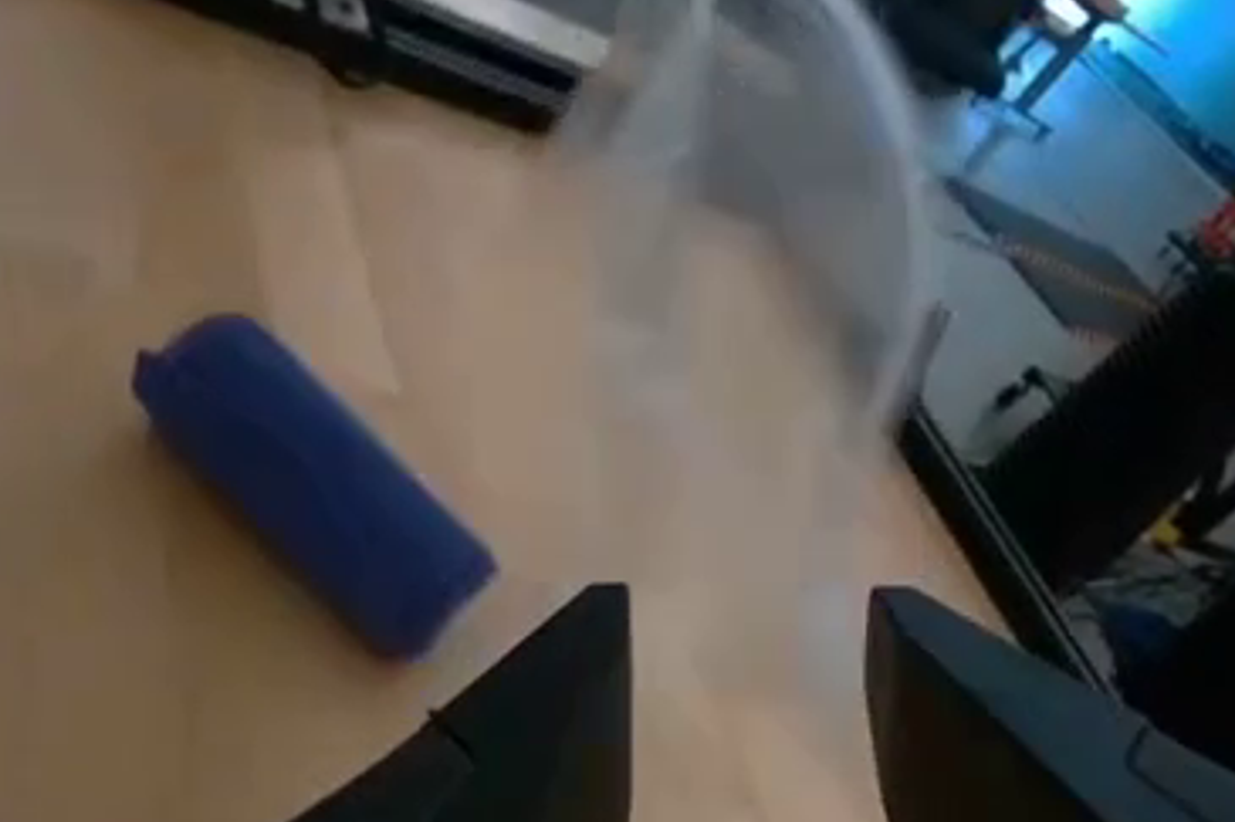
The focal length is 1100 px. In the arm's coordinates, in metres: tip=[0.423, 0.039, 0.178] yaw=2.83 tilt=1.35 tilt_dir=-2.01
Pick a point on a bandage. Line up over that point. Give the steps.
Bandage: pixel (316, 485)
Going straight down, the gripper lands: below the image
Error right in the image ≈ -0.034 m
Error up in the image ≈ 0.157 m
Image right, in the arm's axes = (cos(yaw), sin(yaw)) = (cos(2.83), sin(2.83)) = (-0.952, 0.307)
Image up, in the arm's axes = (-sin(yaw), cos(yaw)) = (-0.307, -0.952)
Move = error right × image right + error up × image up = -0.034 × (-0.952, 0.307) + 0.157 × (-0.307, -0.952) = (-0.016, -0.160) m
New position = tip + move = (0.423, 0.039) + (-0.016, -0.160) = (0.407, -0.121) m
Distance to move = √((-0.016)² + (-0.160)²) = 0.161 m
Lined up to begin with (within 0.02 m)? 0.161 ≥ 0.02, so no
